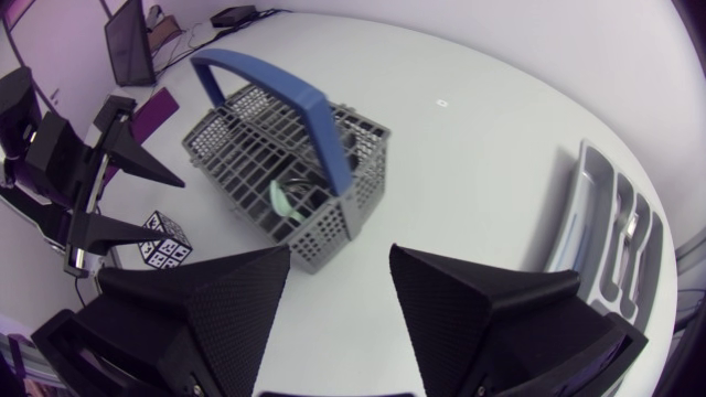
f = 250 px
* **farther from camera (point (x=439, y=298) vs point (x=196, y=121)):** point (x=196, y=121)
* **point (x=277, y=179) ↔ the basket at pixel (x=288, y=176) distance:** 1cm
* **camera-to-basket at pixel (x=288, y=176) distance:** 22cm
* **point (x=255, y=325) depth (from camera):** 8cm
